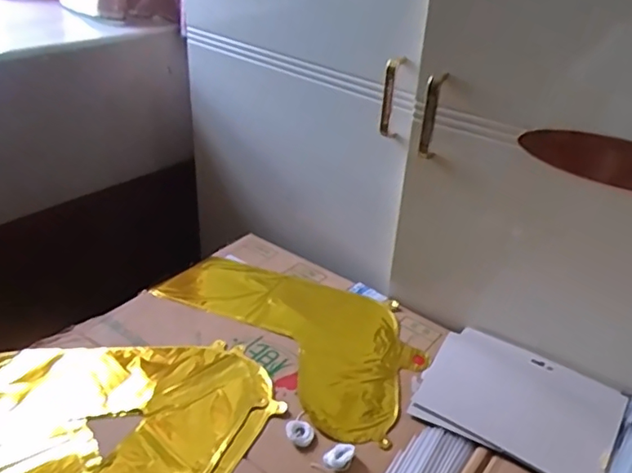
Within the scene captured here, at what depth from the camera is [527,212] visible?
0.701 metres

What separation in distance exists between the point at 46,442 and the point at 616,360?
651 mm

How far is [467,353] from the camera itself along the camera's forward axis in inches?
28.91

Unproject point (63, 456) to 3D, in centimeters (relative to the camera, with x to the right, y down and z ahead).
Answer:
(-25.6, 22.3, 58.1)

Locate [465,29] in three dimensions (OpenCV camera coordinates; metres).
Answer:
(0.166, -0.229, 0.633)

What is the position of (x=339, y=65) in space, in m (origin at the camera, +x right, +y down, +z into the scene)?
(0.065, -0.480, 1.607)

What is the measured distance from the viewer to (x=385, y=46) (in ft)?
5.366

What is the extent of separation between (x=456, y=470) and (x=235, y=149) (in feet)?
2.608

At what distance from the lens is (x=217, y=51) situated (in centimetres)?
110.0

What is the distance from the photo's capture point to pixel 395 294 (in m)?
0.823

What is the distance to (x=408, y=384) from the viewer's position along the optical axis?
684mm

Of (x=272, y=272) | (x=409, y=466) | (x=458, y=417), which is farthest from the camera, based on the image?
(x=272, y=272)

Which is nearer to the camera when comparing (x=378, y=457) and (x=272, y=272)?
(x=378, y=457)

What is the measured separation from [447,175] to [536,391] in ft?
0.921

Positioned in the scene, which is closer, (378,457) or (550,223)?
(378,457)

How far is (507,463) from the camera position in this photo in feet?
1.954

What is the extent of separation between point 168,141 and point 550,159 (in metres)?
1.277

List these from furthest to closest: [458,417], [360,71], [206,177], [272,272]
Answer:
[360,71]
[206,177]
[272,272]
[458,417]

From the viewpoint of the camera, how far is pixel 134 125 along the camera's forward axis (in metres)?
1.497

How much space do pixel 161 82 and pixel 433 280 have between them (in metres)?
0.921

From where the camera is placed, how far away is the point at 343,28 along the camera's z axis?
1.551 meters

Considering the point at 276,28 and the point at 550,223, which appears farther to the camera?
the point at 276,28

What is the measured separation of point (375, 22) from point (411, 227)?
1005mm
